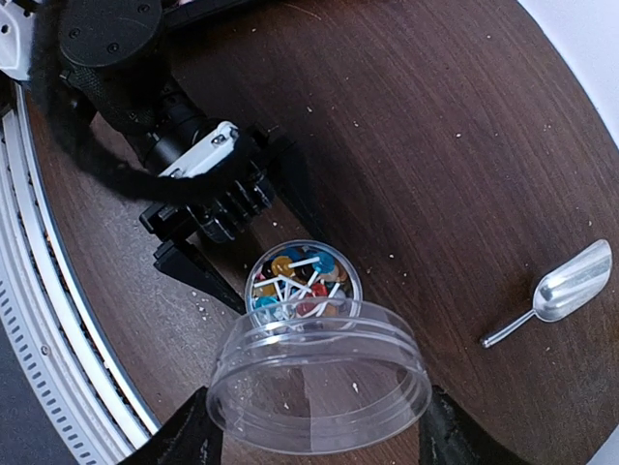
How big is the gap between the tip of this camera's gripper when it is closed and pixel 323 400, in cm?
1.2

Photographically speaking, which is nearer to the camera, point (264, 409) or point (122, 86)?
point (264, 409)

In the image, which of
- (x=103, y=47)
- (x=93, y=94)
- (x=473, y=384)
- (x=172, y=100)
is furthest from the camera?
(x=473, y=384)

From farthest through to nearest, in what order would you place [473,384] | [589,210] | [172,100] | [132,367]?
[589,210]
[473,384]
[132,367]
[172,100]

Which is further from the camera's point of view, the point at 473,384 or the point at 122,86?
the point at 473,384

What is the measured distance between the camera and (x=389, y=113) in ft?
1.026

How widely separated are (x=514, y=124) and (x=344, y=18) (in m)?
0.234

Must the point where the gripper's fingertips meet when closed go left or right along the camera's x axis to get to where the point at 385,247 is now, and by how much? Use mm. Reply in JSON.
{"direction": "right", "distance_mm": 63}

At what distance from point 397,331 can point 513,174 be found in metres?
0.313

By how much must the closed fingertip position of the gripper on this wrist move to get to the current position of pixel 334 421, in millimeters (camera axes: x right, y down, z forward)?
(5, 12, 9)

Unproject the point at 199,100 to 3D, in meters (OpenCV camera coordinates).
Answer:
(-0.115, -0.130, 0.299)

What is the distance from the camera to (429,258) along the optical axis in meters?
0.297

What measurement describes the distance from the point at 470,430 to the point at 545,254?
335mm

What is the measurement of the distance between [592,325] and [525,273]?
0.149 m

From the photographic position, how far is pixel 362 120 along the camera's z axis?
1.014ft

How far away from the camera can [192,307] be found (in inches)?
10.77

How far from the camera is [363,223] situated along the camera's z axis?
11.65 inches

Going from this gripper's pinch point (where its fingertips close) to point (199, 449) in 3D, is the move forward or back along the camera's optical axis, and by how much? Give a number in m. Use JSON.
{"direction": "back", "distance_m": 0.018}

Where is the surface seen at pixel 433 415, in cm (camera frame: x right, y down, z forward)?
(3.4, 5.2, 7.8)

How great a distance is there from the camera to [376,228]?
29.6cm

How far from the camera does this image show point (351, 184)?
11.79 inches

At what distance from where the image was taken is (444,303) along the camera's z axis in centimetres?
29.2

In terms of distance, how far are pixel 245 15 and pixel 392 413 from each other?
39.3 cm

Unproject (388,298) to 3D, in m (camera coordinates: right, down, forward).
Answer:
(0.067, 0.062, 0.289)

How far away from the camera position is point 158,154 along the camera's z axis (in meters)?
0.198

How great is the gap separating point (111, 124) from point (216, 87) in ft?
0.486
